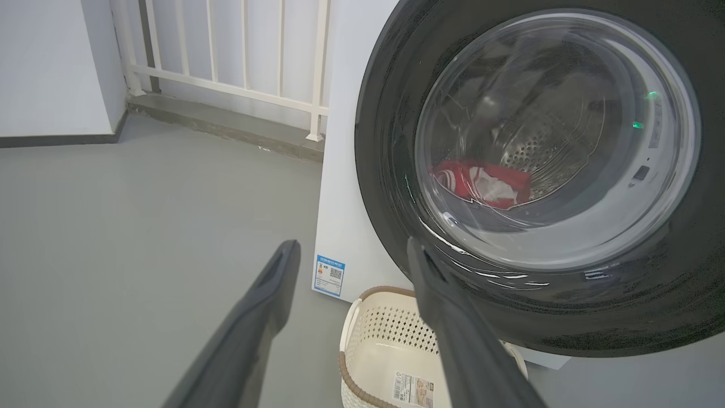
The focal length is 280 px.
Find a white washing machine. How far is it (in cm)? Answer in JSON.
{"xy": [446, 152], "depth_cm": 46.0}
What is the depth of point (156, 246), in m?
0.66
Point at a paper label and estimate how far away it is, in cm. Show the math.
Position in the image: (331, 268)
Endpoints: (315, 273), (343, 278)
Size in pixels = sqrt((343 - 315)^2 + (278 - 273)^2) = 28 px
Physical size ≈ 6.1 cm
Depth = focal length * physical size / size in pixels = 280 * 6.1 / 28 = 61.0 cm
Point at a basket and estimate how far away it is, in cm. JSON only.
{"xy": [388, 360], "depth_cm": 52.5}
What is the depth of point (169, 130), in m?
1.28
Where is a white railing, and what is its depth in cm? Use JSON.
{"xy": [318, 111], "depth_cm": 115.8}
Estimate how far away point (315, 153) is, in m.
1.16
